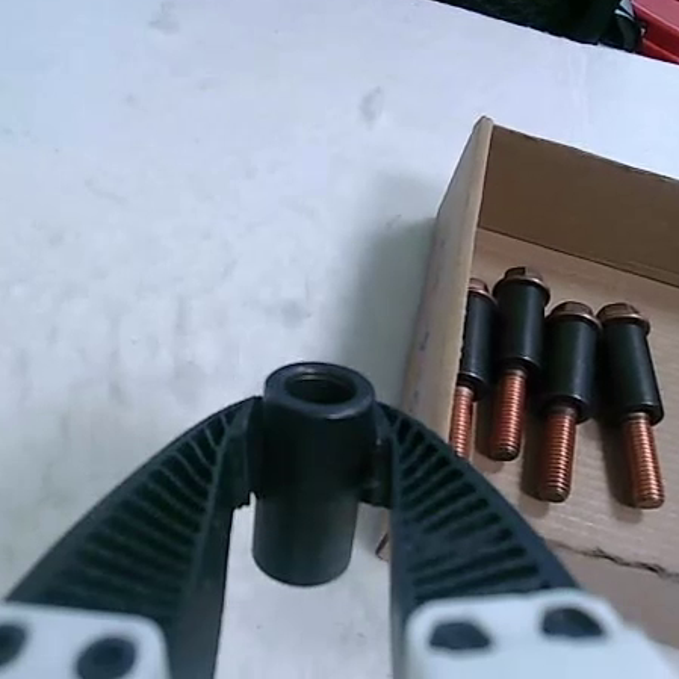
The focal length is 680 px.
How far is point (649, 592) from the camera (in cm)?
16.9
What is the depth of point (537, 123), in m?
0.35
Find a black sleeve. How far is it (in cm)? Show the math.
Position in the image: (304, 527)
Edges: (319, 363), (319, 584)
Apparent size = 584 - 363 = 221 px
Real size ≈ 4.4 cm
Distance = focal length · real size / apparent size = 680 · 4.4 / 221 = 13.5 cm
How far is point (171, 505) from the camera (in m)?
0.10
